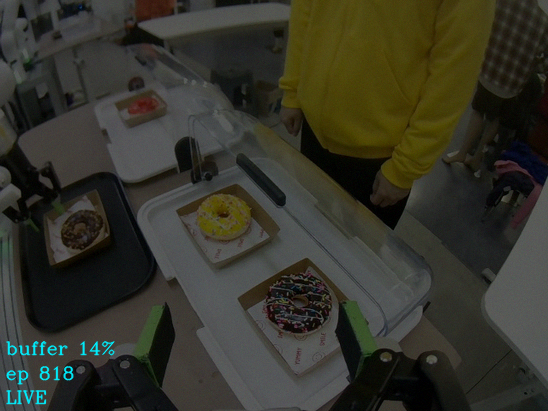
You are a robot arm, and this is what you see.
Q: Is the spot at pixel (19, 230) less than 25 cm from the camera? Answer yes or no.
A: no
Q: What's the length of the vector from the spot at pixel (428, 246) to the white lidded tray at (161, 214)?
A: 145.9 cm
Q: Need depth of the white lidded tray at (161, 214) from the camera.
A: 55.9 cm
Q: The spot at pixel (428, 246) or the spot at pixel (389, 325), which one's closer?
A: the spot at pixel (389, 325)
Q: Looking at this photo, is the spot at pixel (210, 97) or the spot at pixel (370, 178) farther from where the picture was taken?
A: the spot at pixel (370, 178)
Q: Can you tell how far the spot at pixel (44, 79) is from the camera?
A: 144.4 cm
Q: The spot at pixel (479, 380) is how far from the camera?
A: 101.9 cm
